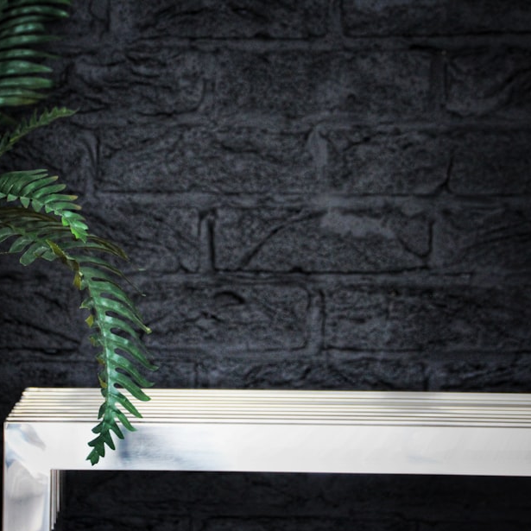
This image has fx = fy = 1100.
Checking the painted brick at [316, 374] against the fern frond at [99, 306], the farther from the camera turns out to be the painted brick.
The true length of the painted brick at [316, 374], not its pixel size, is 23.2 cm.
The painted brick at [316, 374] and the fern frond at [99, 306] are 37.3 cm apart.
